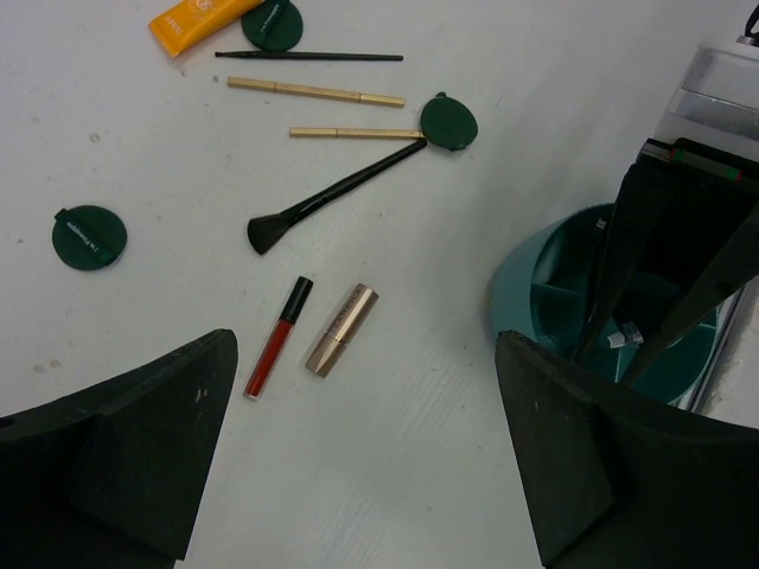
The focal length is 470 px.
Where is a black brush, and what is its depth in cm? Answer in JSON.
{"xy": [332, 196], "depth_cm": 38.9}
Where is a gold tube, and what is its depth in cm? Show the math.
Position in the image: (343, 330)
Endpoints: (313, 372), (369, 288)
Size in pixels = √((369 - 313)² + (372 - 288)²) = 101 px
Real size ≈ 7.9 cm
Distance = focal length × real size / size in pixels = 470 × 7.9 / 101 = 36.8 cm
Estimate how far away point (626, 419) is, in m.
0.08
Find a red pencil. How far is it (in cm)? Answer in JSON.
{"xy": [276, 337], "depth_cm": 36.4}
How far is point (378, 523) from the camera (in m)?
0.37
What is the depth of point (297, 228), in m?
0.39
